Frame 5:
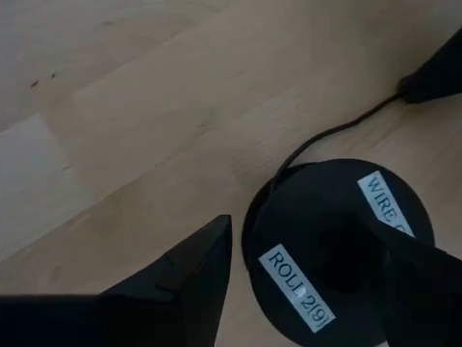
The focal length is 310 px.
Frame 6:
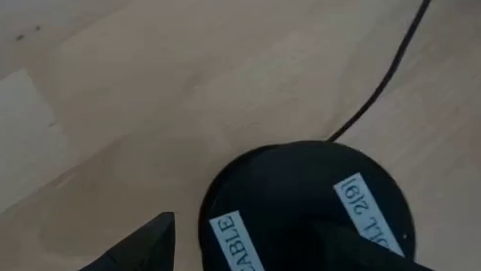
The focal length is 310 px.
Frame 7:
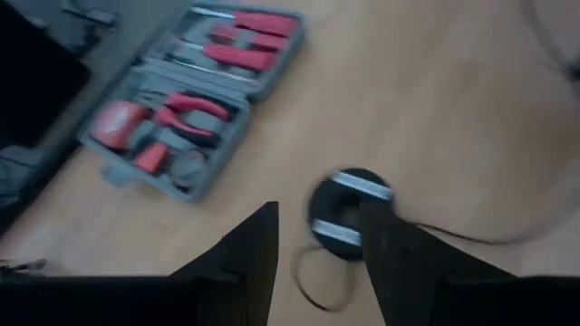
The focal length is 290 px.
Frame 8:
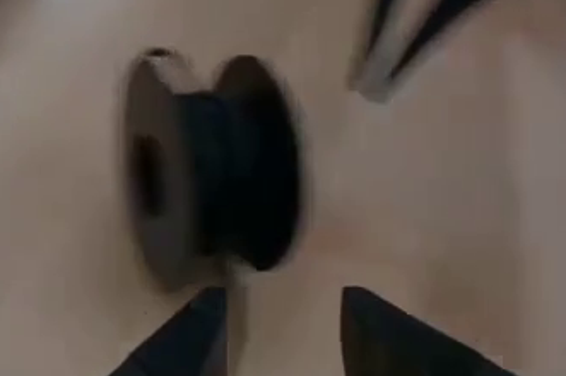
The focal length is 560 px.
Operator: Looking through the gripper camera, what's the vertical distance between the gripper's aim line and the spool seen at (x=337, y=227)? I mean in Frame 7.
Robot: 6.1 cm down.
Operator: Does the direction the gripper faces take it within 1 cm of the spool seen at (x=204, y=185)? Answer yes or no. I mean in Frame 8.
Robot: No.
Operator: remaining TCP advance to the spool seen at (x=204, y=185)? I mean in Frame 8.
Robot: 4.0 cm.
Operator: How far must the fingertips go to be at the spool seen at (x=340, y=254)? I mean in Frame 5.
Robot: 1.8 cm.
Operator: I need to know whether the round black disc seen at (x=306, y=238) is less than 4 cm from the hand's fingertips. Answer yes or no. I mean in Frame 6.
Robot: Yes.
